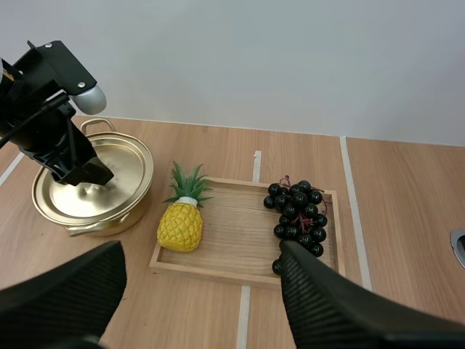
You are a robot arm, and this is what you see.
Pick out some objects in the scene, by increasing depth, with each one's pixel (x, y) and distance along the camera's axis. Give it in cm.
1. yellow toy pineapple: [179, 229]; 36.6 cm
2. gold metal pot: [110, 209]; 37.8 cm
3. black grape bunch: [302, 207]; 39.1 cm
4. wooden tray: [238, 244]; 41.3 cm

